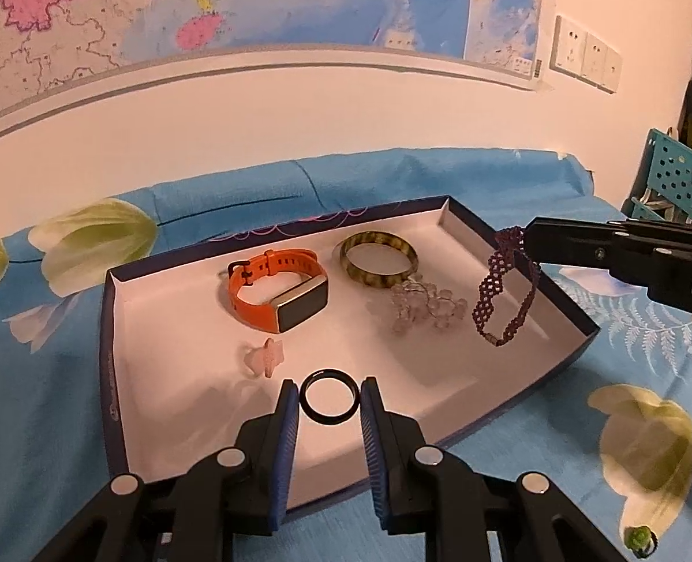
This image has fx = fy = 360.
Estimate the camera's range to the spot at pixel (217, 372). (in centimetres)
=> 19.1
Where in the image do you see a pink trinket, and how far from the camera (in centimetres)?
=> (264, 358), 19.9 centimetres
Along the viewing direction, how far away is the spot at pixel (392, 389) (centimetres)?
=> 19.6
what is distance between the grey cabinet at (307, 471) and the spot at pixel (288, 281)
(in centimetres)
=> no grey cabinet in this image
